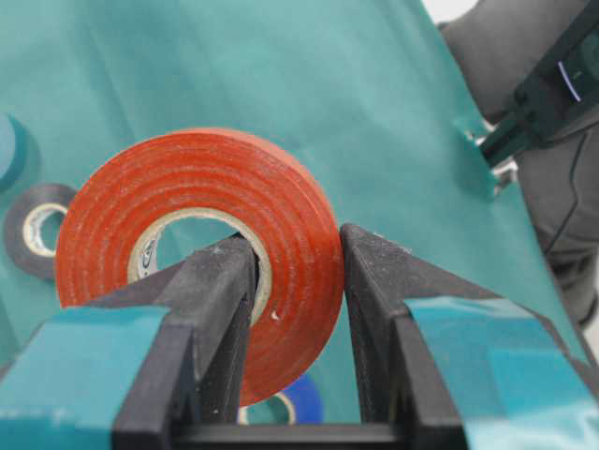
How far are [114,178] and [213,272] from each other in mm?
41

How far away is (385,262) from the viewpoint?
127 millimetres

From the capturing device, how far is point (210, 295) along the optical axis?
0.11 m

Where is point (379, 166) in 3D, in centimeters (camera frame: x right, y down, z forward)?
(6.5, -3.9, 44.0)

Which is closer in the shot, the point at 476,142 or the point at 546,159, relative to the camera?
the point at 476,142

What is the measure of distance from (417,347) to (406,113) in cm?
37.9

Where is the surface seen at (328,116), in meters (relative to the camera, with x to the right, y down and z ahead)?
(0.028, -0.077, 0.448)

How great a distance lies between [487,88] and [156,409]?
431 millimetres

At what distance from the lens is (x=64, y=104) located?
1.503 ft

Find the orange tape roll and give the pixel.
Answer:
(197,248)

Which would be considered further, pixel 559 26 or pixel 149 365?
pixel 559 26

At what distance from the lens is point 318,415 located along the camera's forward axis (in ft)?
1.32

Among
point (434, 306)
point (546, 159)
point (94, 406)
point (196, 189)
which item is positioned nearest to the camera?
point (94, 406)

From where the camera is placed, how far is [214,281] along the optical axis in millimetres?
115

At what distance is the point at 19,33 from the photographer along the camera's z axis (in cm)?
46.8

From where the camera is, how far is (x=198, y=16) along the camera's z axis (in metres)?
0.46

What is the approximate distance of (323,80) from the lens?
0.45 meters
